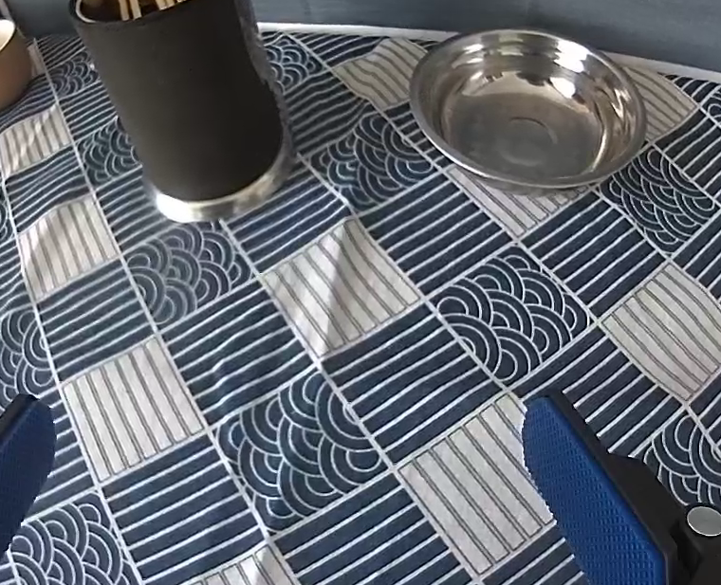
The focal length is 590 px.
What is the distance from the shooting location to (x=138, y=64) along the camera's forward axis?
0.287m

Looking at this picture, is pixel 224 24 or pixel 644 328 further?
pixel 644 328

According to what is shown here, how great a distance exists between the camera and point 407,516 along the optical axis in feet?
0.931

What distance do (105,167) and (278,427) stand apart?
0.865ft

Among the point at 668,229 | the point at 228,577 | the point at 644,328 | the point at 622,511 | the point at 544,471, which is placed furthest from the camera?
the point at 668,229

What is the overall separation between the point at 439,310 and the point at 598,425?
11.5cm

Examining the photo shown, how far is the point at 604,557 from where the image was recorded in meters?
0.085

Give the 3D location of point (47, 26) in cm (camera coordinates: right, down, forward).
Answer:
(-35.5, -30.5, 55.2)

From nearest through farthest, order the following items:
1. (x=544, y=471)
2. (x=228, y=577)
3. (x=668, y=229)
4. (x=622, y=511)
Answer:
1. (x=622, y=511)
2. (x=544, y=471)
3. (x=228, y=577)
4. (x=668, y=229)

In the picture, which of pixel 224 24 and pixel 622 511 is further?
pixel 224 24

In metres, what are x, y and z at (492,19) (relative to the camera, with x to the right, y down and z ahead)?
(0.117, -0.223, 0.442)

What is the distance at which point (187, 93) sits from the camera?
309mm

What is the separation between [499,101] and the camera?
0.418 m

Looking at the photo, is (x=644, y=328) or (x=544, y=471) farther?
(x=644, y=328)

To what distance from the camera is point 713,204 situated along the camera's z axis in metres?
0.365

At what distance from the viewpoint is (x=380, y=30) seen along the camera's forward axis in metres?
0.481

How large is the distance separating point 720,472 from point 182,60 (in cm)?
38.0

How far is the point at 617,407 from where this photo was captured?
0.982 ft

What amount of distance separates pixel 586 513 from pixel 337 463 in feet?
0.719

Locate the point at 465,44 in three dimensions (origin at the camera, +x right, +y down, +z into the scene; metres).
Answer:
(0.083, -0.184, 0.408)

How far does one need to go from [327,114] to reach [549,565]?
1.145 feet

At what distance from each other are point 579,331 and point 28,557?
34.5 centimetres

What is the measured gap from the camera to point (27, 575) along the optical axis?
0.880 feet
